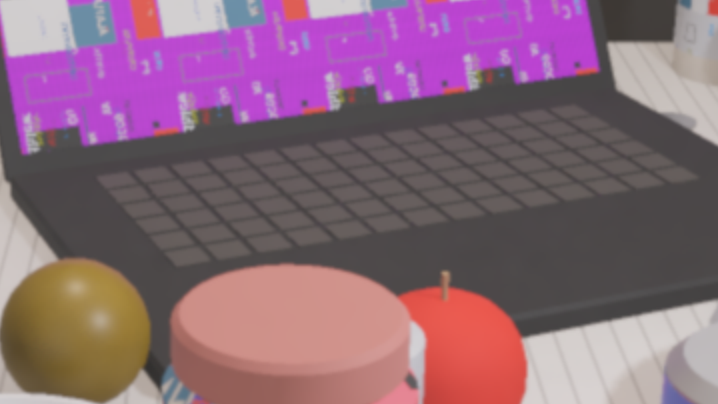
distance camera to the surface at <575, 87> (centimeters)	100.0
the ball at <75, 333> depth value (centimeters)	65.6
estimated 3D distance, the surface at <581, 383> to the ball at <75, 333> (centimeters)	19.9
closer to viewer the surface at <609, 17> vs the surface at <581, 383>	surface at <581, 383>
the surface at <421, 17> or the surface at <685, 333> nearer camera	surface at <685, 333>
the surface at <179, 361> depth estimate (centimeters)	44.3
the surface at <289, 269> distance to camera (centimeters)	47.5
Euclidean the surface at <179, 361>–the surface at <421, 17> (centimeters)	54.8
